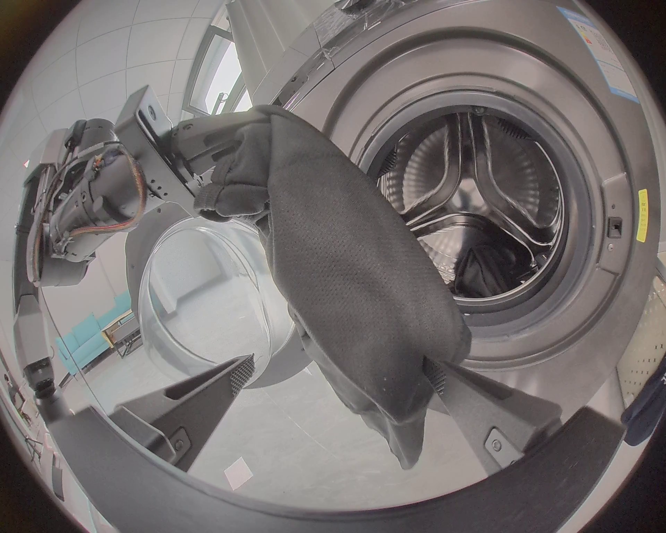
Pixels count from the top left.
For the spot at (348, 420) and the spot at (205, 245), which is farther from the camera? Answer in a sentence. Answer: The spot at (348, 420) is farther.
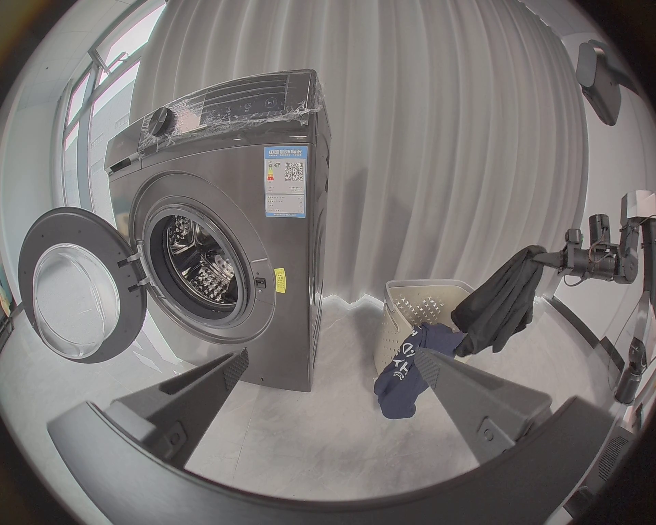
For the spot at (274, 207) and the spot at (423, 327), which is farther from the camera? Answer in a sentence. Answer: The spot at (423, 327) is farther.
